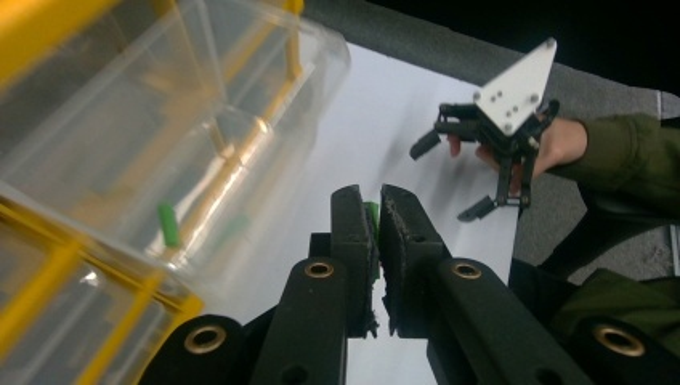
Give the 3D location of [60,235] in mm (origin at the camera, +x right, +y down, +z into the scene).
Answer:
(-131, 20, 161)

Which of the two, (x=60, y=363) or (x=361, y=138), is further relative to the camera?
(x=361, y=138)

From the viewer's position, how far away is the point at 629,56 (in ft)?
4.23

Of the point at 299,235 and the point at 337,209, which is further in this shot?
the point at 299,235

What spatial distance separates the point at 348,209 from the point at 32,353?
0.19 metres

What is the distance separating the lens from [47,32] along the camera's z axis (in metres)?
0.12

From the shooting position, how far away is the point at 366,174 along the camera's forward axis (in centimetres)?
47.0

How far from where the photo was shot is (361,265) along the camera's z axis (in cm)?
7.9

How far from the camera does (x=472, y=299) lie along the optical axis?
6.2 centimetres

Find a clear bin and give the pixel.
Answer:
(121, 137)

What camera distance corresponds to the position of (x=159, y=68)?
0.16m

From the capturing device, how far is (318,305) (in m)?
0.06

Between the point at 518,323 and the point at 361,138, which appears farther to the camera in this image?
the point at 361,138

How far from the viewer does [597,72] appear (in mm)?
1399

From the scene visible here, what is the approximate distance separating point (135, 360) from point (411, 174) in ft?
1.21

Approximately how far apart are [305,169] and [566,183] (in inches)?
48.95

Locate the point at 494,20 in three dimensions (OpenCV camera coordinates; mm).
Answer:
(656, -721, 1446)

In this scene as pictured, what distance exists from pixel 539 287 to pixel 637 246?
94.6cm
